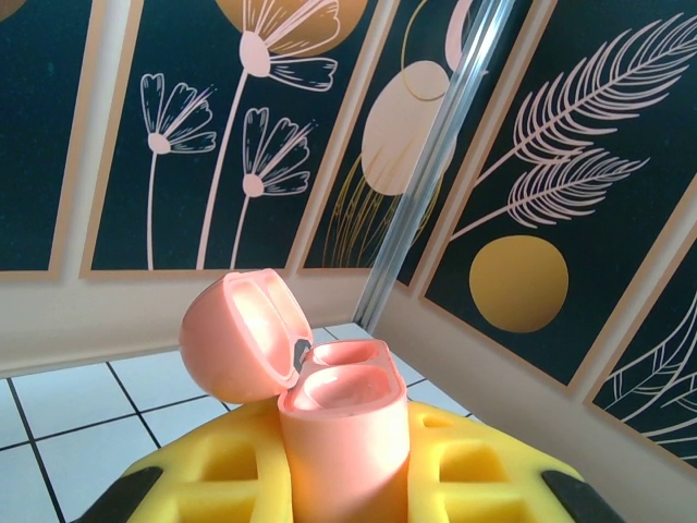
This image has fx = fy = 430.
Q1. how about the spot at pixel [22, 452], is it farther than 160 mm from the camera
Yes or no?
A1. yes

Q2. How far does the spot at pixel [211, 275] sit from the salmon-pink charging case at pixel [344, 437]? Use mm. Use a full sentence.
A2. The spot at pixel [211, 275] lies at a distance from the salmon-pink charging case at pixel [344, 437] of about 610 mm.

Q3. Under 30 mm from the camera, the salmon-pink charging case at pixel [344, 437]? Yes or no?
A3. no

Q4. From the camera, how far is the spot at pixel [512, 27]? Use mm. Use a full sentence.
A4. The z-distance from the camera to the spot at pixel [512, 27] is 778 mm.

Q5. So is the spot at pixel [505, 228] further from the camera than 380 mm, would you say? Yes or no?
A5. yes

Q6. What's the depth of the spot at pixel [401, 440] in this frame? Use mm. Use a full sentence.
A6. The depth of the spot at pixel [401, 440] is 66 mm.

